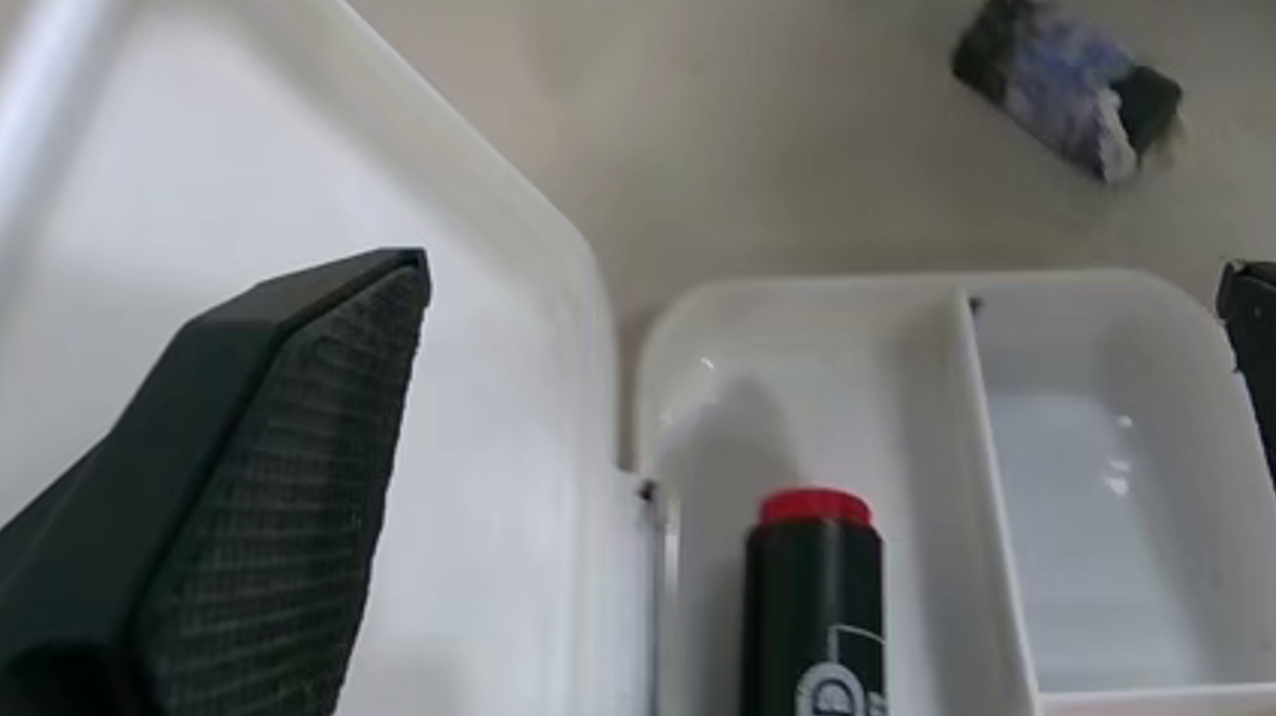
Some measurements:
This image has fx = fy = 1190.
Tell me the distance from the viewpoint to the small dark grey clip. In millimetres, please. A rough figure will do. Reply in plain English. About 207 millimetres.
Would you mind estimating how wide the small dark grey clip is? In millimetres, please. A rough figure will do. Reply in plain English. Best guess: 22 millimetres.
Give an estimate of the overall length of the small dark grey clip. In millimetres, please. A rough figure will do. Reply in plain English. That's around 40 millimetres.
